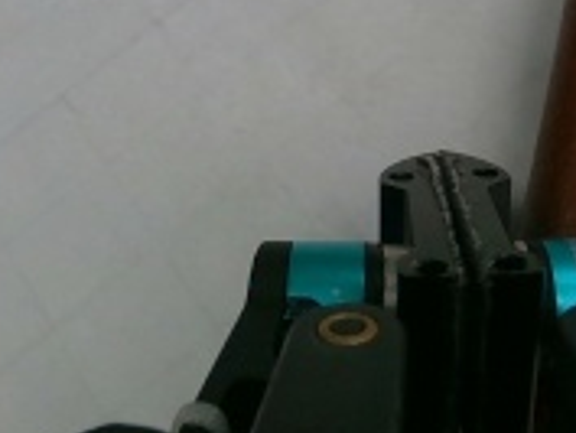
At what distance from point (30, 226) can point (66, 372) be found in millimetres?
29

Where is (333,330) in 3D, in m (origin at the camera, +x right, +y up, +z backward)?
(0.005, -0.011, -0.070)

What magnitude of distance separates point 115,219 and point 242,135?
1.10 inches

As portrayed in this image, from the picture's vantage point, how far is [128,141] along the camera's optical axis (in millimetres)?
139

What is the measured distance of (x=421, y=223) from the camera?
83 millimetres

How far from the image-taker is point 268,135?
0.431 ft

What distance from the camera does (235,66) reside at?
0.137 metres

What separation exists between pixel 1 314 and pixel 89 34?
5.8 cm

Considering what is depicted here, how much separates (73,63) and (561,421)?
0.389 ft

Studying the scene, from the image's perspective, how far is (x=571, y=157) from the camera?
0.090m

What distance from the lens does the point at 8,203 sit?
0.142 metres

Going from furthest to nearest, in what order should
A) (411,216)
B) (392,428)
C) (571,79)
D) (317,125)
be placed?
(317,125) > (571,79) > (411,216) > (392,428)

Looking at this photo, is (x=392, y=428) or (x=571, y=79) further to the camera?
(x=571, y=79)

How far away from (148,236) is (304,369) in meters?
0.074

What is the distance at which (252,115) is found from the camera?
0.133 metres

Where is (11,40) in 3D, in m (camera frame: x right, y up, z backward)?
(-0.057, 0.037, -0.154)

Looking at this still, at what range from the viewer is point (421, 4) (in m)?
0.131

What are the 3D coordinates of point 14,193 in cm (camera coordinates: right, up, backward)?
(-5.2, 0.5, -14.2)

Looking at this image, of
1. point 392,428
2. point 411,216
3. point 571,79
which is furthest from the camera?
point 571,79

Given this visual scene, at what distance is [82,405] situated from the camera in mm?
126

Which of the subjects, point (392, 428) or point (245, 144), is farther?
point (245, 144)

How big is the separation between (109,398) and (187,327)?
0.018 metres
